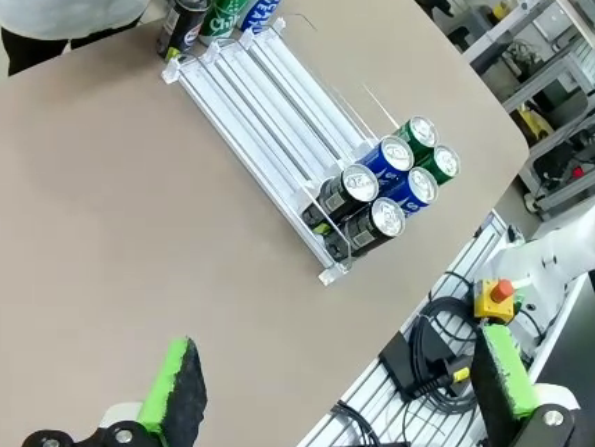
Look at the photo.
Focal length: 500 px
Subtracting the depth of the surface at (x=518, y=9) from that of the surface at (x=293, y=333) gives -1381mm.
